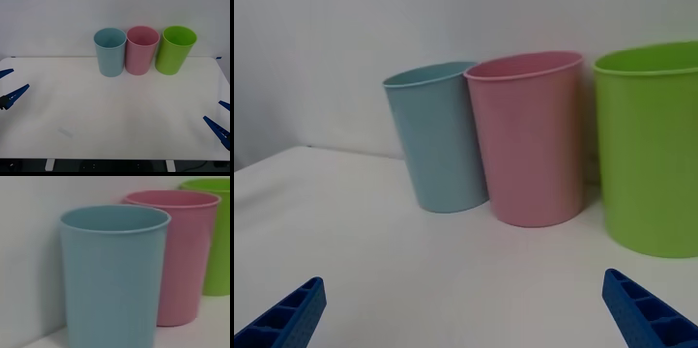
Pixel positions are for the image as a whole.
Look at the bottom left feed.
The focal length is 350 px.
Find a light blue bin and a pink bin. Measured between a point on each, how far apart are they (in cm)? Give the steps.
Light blue bin: pixel (113, 283), depth ~ 48.8 cm
Pink bin: pixel (178, 256), depth ~ 58.7 cm
Offset across the image ~ 13.5 cm
Depth offset = 58.7 - 48.8 = 9.9 cm
Distance = sqrt(offset across the image**2 + depth offset**2) = sqrt(13.5**2 + 9.9**2) = 16.7 cm
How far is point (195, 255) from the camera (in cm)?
59.8
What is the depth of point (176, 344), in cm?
60.9
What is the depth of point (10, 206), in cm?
51.6
